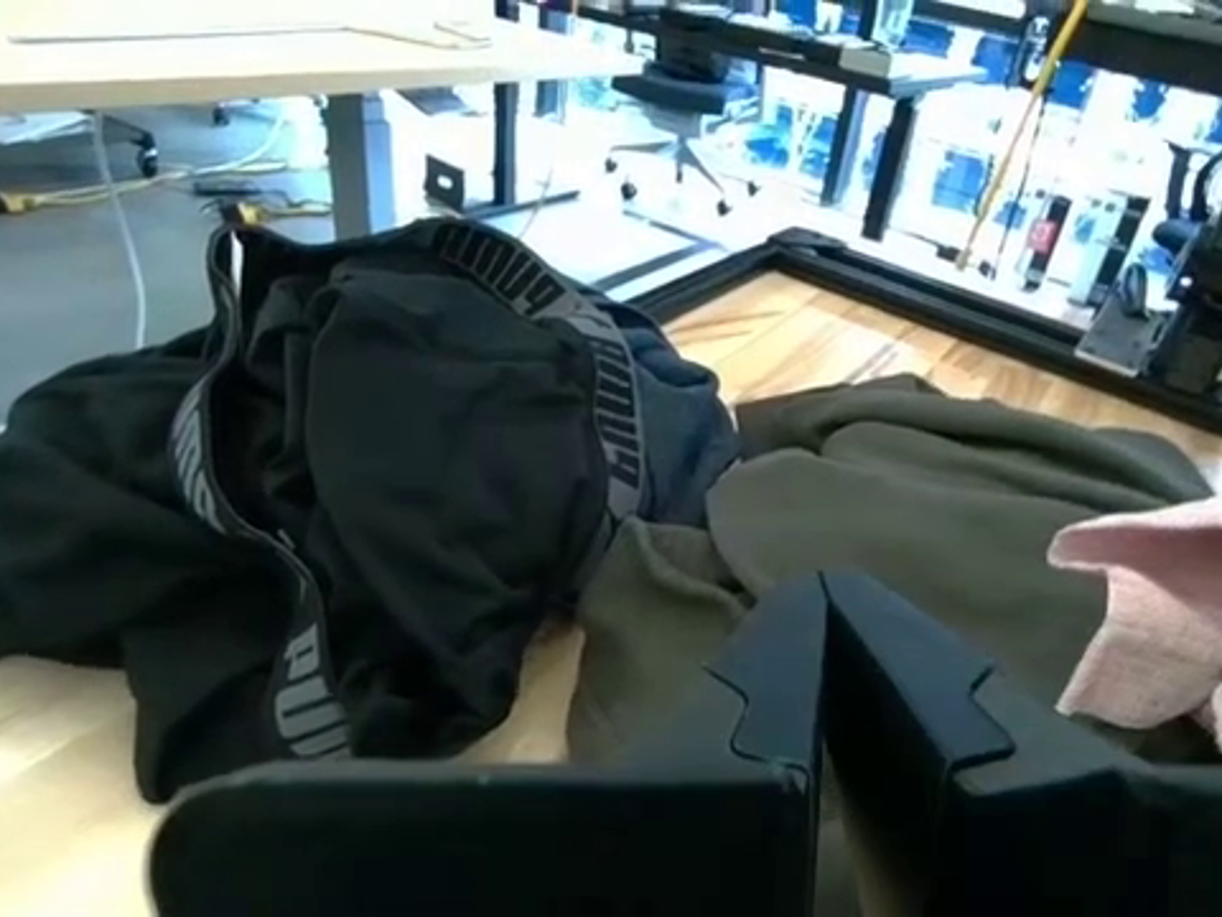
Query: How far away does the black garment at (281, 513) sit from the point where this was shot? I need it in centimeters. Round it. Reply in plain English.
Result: In camera coordinates, the black garment at (281, 513) has a depth of 28 centimeters.
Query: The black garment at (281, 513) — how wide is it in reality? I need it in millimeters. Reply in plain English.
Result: The black garment at (281, 513) has a width of 252 millimeters.
